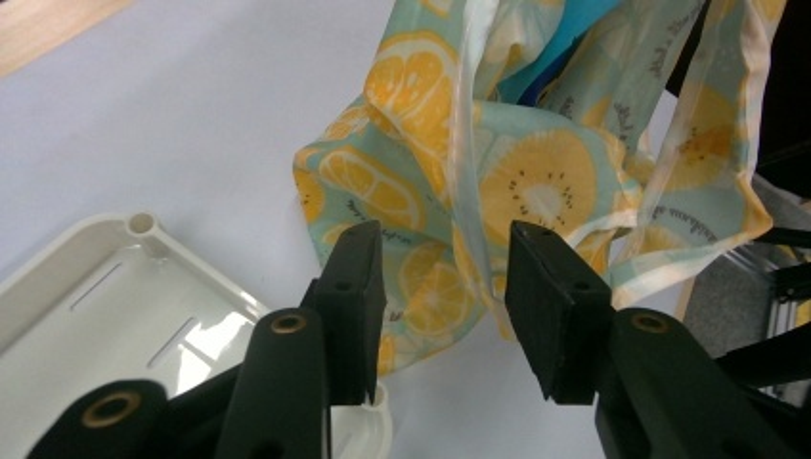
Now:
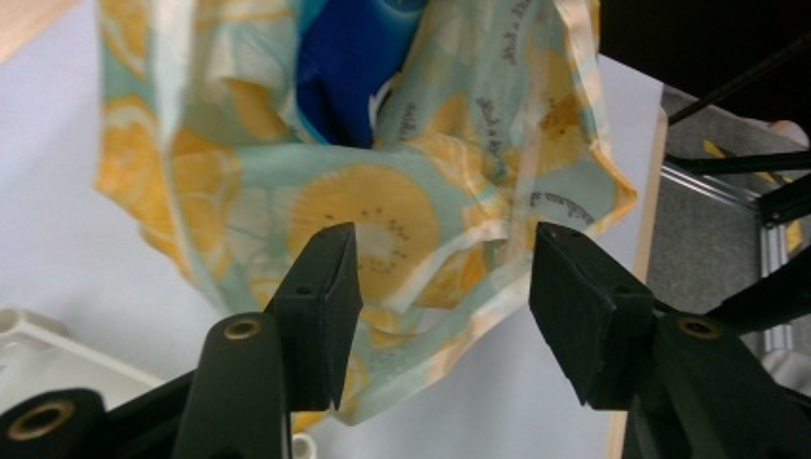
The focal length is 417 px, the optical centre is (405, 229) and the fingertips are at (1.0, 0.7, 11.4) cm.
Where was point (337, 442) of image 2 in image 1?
[402, 391]
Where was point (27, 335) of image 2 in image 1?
[156, 239]
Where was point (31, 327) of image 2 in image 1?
[161, 233]
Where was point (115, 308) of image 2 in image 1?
[218, 234]
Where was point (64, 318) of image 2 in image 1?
[176, 233]
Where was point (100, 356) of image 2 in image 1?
[210, 270]
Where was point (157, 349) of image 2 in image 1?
[250, 279]
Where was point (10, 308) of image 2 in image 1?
[147, 214]
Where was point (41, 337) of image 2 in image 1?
[167, 243]
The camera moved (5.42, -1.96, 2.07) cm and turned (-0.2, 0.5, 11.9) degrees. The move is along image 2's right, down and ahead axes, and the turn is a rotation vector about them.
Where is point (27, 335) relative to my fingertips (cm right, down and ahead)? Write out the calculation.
Match in image 1: (156, 239)
Lens distortion: small
With the camera's turn undone = (156, 239) rotated by (0.2, -0.5, -11.9) degrees = (158, 289)
Parallax in x = 158 - 27 = 131 px
Pixels from centre = 158 - 405 = -247 px
Depth = (focal length * move right - pixels from centre * move ahead) / parallax = (417 * 5.42 - (-247) * 2.07) / 131 = (2260.14 - (-511.29)) / 131 = 2771.43 / 131 = 21.2 cm
Right of the camera ≈ -19.4 cm
Down from the camera ≈ 5.4 cm
Offset = (right, down, depth) - fingertips = (-19.4, 5.4, 21.2) - (1.0, 0.7, 11.4) = (-20.4, 4.7, 9.8) cm
Between the fingers? no
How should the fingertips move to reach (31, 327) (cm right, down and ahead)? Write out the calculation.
Match in image 1: (161, 233)
Lens distortion: small
With the camera's turn undone = (161, 233) rotated by (0.2, -0.5, -11.9) degrees = (162, 282)
Parallax in x = 162 - 31 = 131 px
Pixels from centre = 162 - 405 = -243 px
Depth = (focal length * move right - pixels from centre * move ahead) / parallax = (417 * 5.42 - (-243) * 2.07) / 131 = (2260.14 - (-503.01)) / 131 = 2763.15 / 131 = 21.1 cm
Right of the camera ≈ -19.2 cm
Down from the camera ≈ 5.0 cm
Offset = (right, down, depth) - fingertips = (-19.2, 5.0, 21.1) - (1.0, 0.7, 11.4) = (-20.2, 4.3, 9.7) cm
Between the fingers? no
